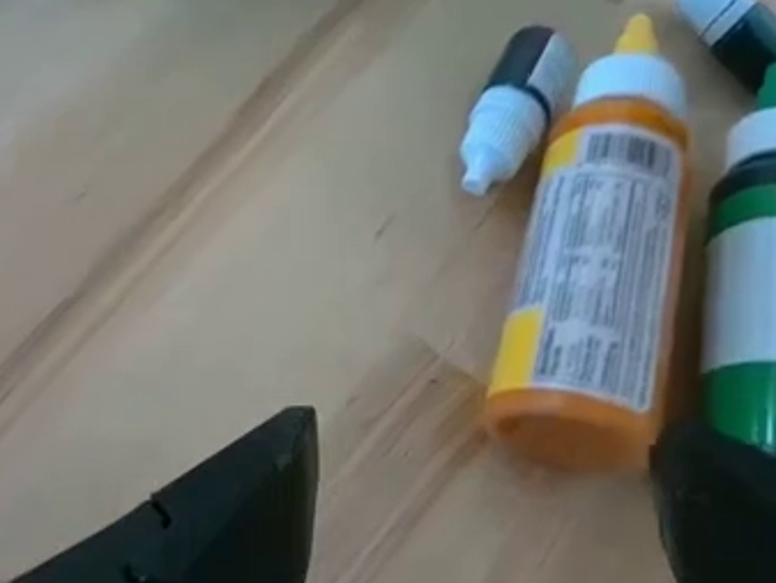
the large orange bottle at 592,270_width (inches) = 1.3
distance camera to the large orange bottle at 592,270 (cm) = 14.9
